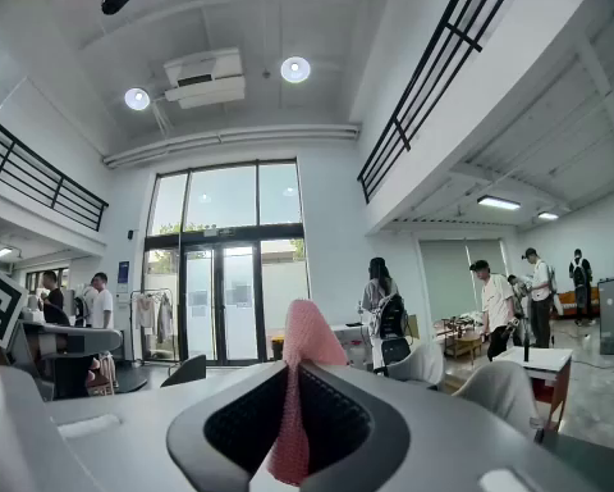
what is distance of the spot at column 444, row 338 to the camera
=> ~310.7 cm
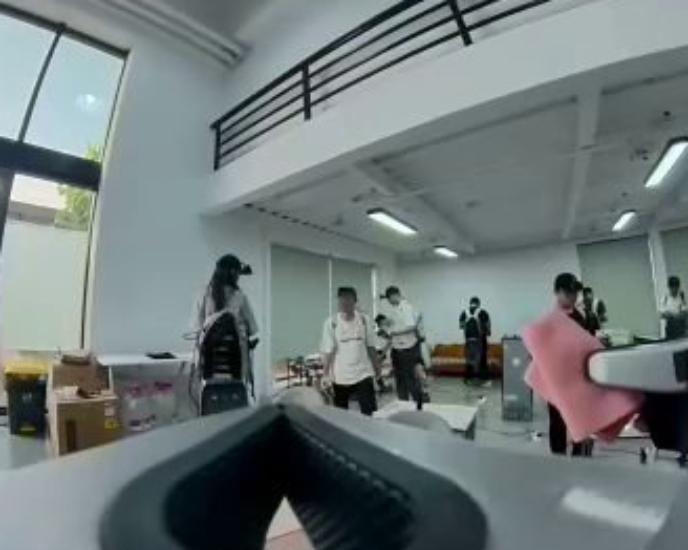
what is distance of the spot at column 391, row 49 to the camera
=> ~227.5 cm
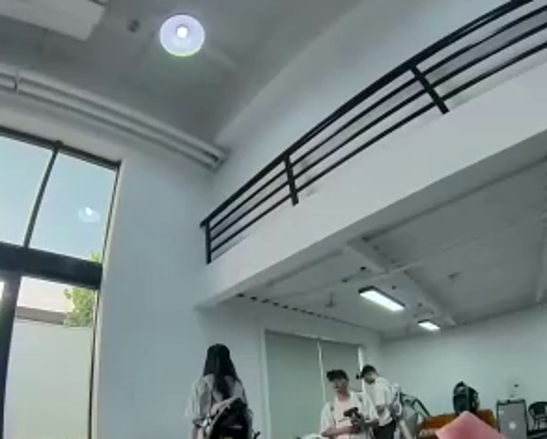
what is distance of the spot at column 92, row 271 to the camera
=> ~269.8 cm
